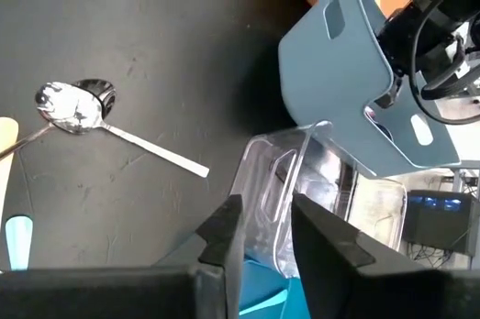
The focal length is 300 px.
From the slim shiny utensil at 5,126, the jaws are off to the right as seen in the photo.
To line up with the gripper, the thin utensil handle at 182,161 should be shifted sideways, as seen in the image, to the right.
